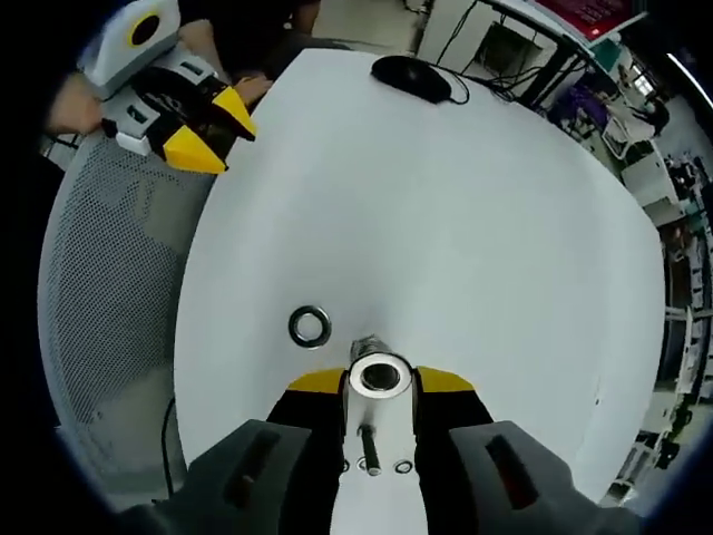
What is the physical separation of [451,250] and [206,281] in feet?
0.769

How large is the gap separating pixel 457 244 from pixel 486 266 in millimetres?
38

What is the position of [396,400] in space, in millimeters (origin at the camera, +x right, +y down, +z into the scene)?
(23, 118, 183)

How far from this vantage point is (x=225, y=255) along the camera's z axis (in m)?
0.191

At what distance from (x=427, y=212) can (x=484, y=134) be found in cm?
15.7

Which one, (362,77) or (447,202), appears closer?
(447,202)

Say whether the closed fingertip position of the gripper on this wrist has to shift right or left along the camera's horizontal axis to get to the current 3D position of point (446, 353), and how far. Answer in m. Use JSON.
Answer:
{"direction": "right", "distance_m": 0.058}

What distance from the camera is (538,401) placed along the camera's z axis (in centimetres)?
19.4

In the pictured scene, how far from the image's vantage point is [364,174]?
0.217 metres

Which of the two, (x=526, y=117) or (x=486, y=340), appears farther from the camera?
(x=526, y=117)

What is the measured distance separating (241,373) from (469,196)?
0.283 meters

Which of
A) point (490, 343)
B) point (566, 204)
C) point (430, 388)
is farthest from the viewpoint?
point (566, 204)

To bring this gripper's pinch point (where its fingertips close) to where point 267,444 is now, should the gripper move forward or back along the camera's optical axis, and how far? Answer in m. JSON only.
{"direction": "back", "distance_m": 0.082}

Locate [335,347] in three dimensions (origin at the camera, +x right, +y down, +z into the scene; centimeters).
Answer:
(-2.8, 6.7, 18.7)

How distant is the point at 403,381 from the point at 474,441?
80 millimetres

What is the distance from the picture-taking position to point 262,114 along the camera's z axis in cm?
22.3

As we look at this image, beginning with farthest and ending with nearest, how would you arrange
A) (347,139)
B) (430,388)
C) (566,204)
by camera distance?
(566,204), (347,139), (430,388)

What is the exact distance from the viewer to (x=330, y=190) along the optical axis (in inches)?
8.29

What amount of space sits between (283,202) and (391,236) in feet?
0.345

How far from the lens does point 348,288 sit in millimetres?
197

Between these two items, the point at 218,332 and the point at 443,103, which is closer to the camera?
the point at 218,332

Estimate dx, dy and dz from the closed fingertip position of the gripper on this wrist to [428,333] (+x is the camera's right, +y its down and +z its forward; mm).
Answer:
(40, 3, 69)

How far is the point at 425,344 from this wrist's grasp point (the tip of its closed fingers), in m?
0.078

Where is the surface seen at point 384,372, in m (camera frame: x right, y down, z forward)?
(0.009, 0.064, 0.132)

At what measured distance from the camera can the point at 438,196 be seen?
0.220 m

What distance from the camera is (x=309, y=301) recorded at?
192 millimetres

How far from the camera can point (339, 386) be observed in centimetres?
8.9
